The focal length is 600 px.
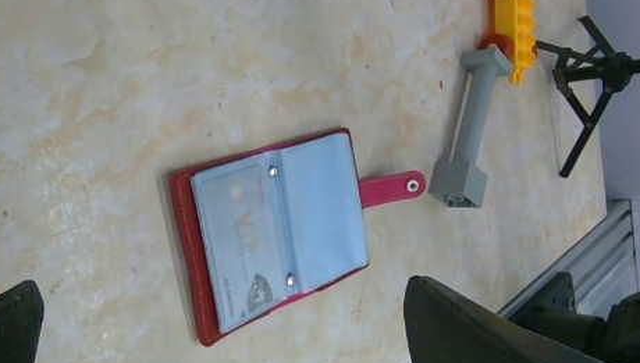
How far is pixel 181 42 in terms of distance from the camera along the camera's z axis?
340 mm

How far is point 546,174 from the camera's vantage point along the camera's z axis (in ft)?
2.250

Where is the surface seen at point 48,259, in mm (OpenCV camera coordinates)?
(-134, 38, 278)

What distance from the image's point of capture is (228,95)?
1.195 feet

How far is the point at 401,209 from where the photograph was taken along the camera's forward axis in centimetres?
49.4

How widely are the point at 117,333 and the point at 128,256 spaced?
0.136 feet

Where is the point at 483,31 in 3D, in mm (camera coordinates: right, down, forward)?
(147, -137, 589)

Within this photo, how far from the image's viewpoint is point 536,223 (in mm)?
669

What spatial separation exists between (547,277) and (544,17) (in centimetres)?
27.7

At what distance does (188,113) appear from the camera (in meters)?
0.342

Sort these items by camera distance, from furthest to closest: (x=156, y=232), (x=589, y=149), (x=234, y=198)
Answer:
1. (x=589, y=149)
2. (x=234, y=198)
3. (x=156, y=232)

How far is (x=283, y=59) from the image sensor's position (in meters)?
0.398

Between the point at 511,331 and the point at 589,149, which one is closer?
the point at 511,331

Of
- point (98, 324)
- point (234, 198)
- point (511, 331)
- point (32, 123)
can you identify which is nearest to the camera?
point (511, 331)

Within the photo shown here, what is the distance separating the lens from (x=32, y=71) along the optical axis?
27.5 cm

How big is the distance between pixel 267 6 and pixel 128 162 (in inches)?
5.66

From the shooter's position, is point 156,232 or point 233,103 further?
point 233,103

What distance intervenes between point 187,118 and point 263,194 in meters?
0.068

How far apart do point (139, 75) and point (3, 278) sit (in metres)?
0.128

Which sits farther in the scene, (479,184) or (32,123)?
(479,184)

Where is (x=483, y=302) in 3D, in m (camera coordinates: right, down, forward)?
(0.152, 0.115, 0.592)

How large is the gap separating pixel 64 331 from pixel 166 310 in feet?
0.202

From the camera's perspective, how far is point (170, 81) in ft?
1.092
